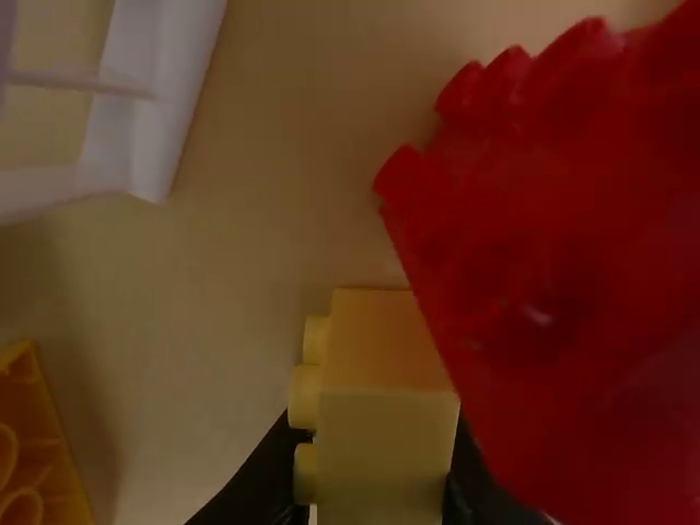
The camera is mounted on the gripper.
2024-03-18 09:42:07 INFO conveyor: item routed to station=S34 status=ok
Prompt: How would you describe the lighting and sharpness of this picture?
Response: The picture is dim and somewhat soft, with a warm tint.

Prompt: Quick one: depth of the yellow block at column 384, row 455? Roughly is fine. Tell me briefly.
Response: About 59 mm from the camera.

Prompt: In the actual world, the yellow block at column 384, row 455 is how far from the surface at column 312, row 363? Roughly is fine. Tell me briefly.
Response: Just about 23 mm.

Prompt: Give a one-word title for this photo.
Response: Bricks

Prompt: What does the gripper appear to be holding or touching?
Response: A yellow toy brick

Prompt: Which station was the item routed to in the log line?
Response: Station S34

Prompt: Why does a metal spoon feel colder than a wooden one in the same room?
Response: Metal conducts heat away from your hand faster than wood does.

